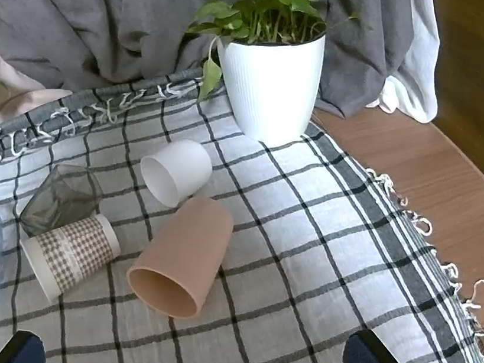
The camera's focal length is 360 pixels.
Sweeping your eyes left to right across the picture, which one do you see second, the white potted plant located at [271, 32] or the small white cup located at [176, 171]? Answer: The white potted plant.
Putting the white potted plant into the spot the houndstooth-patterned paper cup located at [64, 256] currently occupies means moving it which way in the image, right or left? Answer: Left.
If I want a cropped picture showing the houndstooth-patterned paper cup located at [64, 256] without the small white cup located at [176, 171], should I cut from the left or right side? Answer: Right.
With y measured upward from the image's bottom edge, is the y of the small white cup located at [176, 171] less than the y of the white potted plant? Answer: Yes.
